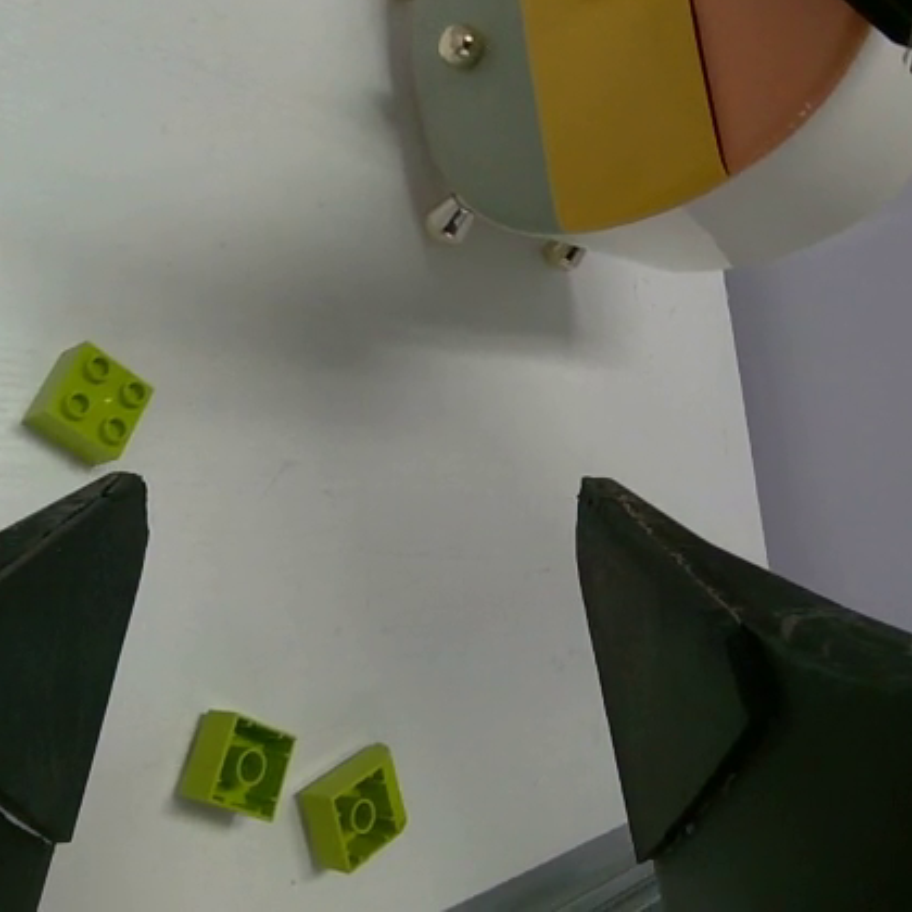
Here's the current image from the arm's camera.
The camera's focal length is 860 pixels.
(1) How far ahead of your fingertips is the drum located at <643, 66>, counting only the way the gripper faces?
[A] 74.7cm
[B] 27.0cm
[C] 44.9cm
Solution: B
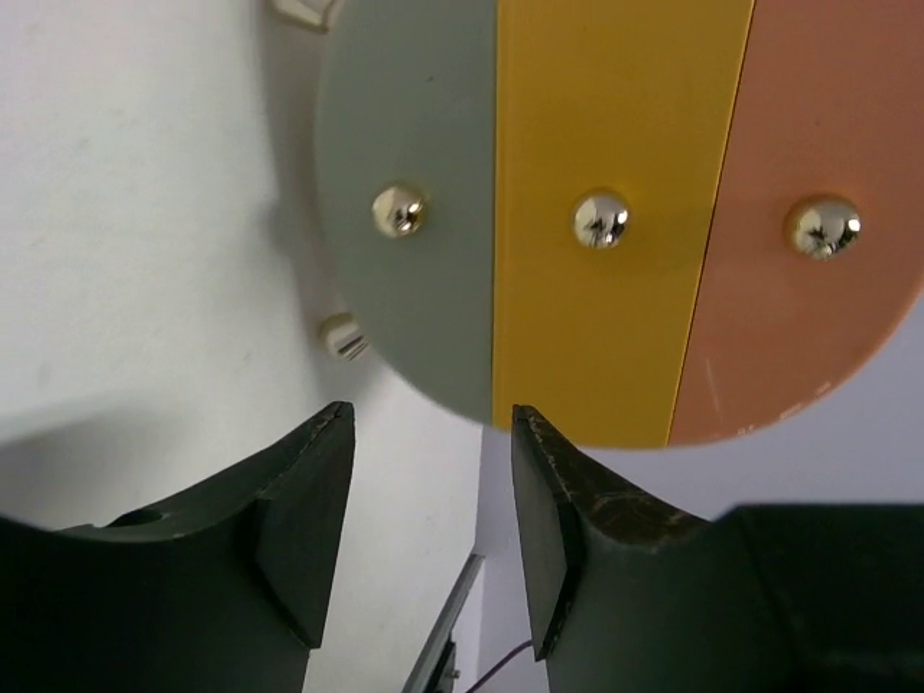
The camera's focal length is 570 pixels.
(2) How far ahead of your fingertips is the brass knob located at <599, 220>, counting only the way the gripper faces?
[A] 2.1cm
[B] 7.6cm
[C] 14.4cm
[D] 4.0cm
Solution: B
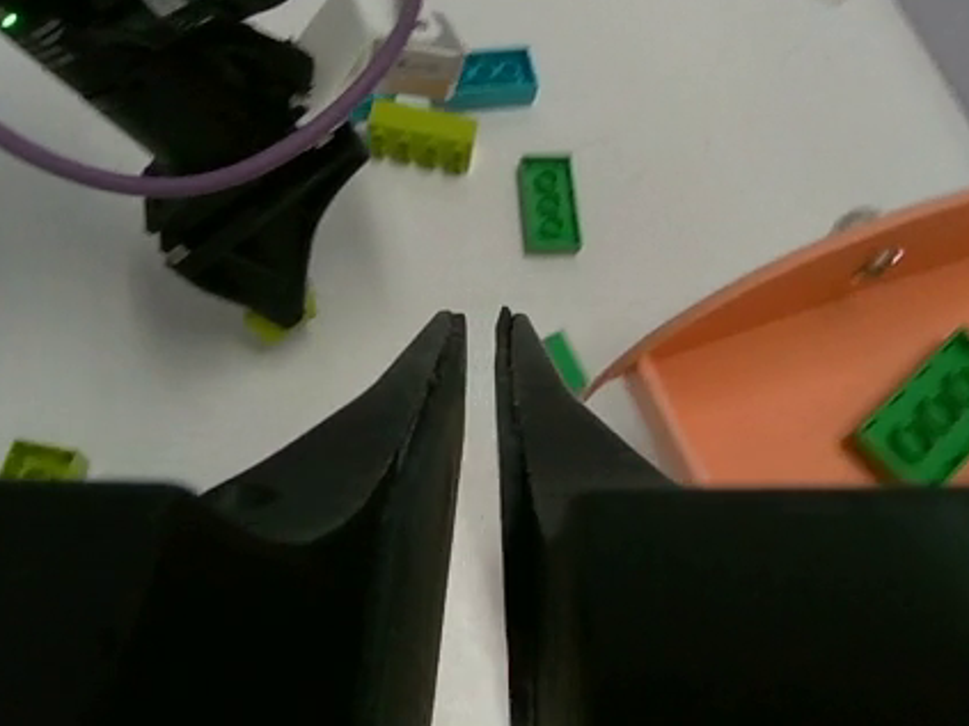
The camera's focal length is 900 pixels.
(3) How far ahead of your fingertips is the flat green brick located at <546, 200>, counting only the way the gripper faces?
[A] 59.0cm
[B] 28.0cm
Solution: B
